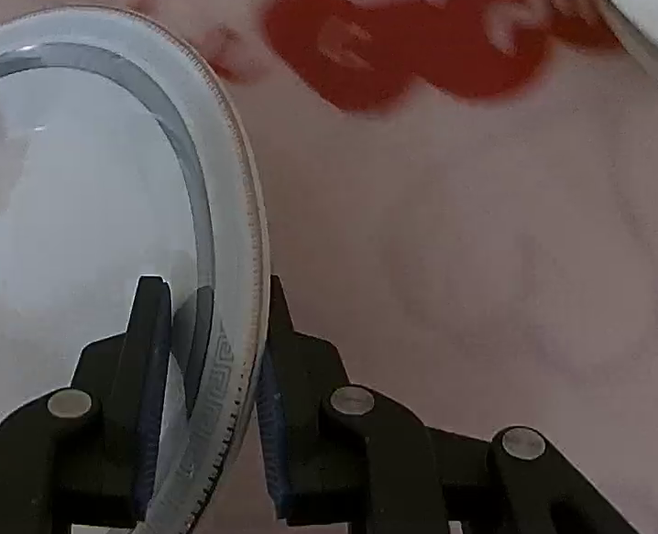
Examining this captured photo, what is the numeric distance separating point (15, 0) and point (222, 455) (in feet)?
0.868

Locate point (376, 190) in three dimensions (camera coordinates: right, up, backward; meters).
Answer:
(0.015, 0.024, -0.182)

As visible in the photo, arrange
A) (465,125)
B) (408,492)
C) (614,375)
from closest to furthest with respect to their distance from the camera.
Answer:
(408,492) → (614,375) → (465,125)

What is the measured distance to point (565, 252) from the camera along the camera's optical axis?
16.6 cm

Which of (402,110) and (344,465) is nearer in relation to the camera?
(344,465)

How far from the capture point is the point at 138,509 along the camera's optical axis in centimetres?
7.1

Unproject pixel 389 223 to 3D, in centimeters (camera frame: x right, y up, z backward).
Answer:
(2.0, 1.3, -18.0)

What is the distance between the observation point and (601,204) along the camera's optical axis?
0.540ft

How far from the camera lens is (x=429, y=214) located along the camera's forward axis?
0.178 m

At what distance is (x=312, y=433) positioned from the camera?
0.266ft

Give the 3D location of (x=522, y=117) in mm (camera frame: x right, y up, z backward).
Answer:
(65, 45, -173)

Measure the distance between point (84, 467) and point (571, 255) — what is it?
0.147 metres

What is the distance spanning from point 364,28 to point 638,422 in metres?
0.161

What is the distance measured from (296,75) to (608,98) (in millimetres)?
110

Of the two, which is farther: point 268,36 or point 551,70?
point 268,36

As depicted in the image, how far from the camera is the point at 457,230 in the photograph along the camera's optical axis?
0.575ft

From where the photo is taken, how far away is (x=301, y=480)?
0.244ft

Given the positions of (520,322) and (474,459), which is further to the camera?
(520,322)

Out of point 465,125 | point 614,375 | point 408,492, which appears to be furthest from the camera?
point 465,125

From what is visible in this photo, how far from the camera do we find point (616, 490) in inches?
5.85

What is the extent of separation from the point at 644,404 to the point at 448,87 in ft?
0.398

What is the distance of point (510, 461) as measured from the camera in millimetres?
77

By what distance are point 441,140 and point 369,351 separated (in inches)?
2.77
